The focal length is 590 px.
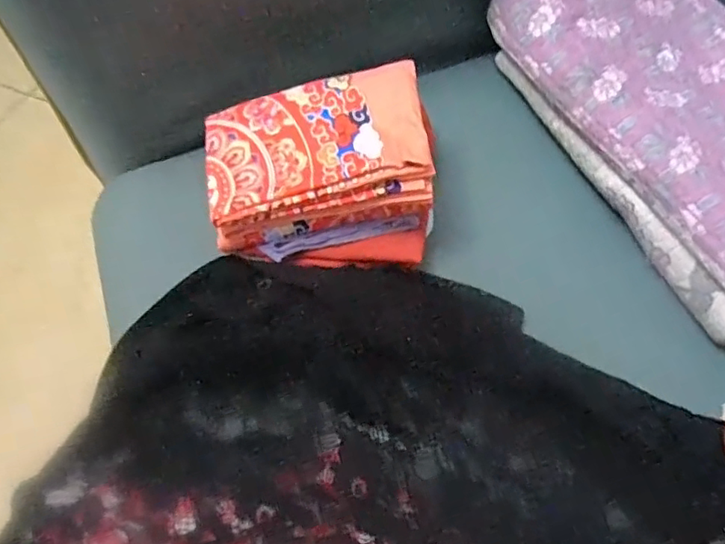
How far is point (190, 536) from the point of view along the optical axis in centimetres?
36.4

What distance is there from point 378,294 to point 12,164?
3.107 ft

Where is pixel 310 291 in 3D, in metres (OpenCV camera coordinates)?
(-0.048, 0.018, 0.547)

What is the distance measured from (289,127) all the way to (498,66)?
10.60 inches

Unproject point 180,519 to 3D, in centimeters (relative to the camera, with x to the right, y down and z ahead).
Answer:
(-11.6, 15.7, 37.2)

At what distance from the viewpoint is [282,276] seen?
54.7cm

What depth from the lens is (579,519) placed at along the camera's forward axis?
1.514ft

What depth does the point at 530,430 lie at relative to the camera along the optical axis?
0.491 m

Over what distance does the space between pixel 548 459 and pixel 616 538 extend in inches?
2.87

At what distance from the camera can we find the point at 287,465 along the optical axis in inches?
17.92

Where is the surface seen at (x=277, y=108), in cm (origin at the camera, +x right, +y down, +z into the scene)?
(-7.7, -14.9, 53.5)

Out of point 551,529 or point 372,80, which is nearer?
point 551,529

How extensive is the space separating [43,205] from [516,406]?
39.71 inches

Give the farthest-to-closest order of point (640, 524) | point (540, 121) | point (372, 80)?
point (540, 121)
point (372, 80)
point (640, 524)

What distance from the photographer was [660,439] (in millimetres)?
478

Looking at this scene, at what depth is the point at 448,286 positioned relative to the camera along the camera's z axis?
549 millimetres

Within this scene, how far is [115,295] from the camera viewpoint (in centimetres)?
59.8

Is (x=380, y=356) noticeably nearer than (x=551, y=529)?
No

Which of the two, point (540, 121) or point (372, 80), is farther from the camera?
point (540, 121)

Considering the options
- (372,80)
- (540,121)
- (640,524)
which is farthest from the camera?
(540,121)

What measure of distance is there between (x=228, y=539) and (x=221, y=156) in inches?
12.75

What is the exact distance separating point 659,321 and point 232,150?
17.34 inches

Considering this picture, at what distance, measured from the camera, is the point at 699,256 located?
0.501 m
